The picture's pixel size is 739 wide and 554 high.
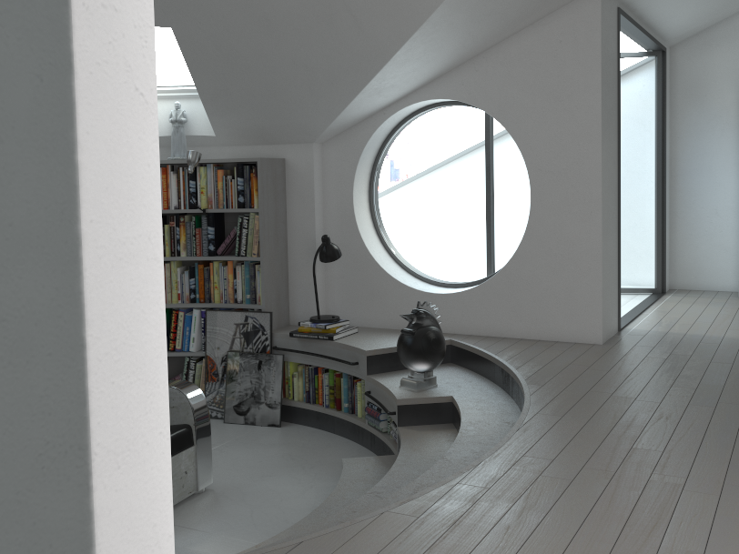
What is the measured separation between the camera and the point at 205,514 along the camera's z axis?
184 inches

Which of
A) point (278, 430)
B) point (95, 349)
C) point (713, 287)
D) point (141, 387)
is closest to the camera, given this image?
point (95, 349)

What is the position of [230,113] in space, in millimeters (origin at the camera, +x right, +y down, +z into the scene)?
(-1076, -1272, 6251)

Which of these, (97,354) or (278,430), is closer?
(97,354)

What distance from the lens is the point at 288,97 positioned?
5.87 m

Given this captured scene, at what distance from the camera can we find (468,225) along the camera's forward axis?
1031 inches

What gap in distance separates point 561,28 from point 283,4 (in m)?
1.93

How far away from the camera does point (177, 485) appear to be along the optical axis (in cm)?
474

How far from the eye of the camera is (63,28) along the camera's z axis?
110 cm

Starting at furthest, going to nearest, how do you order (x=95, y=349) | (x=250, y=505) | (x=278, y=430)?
(x=278, y=430) → (x=250, y=505) → (x=95, y=349)

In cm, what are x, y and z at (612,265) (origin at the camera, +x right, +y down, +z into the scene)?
(176, -9, 578)

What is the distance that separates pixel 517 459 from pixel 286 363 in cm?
327

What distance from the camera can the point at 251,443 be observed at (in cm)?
589

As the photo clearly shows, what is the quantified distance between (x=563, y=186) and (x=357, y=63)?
166cm

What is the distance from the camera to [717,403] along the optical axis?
4.08 m

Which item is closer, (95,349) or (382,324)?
(95,349)

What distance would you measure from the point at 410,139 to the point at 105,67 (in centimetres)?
3689

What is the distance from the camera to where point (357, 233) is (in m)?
6.42

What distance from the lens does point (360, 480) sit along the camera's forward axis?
4618mm

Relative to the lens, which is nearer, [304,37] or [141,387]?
[141,387]

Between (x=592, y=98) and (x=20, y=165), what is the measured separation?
4.89 m

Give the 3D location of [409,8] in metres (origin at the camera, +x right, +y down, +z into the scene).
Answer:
(0.23, -1.58, 4.67)

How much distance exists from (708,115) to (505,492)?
19.9 feet
